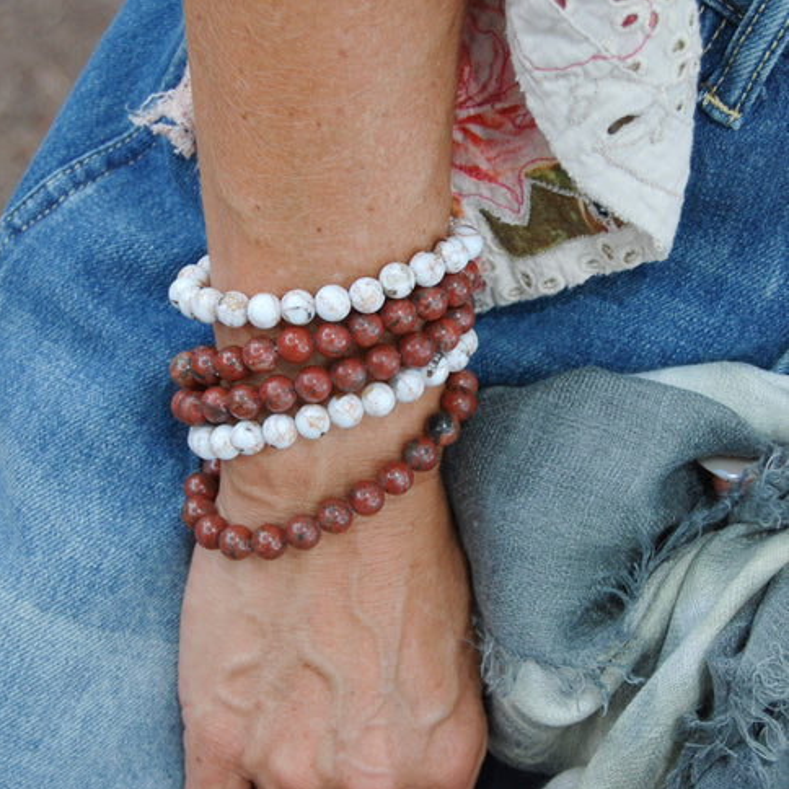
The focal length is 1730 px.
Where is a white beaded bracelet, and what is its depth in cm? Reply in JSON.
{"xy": [326, 295], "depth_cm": 39.2}
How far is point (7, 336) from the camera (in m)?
0.458
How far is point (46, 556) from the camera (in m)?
0.446
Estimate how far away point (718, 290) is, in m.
0.430
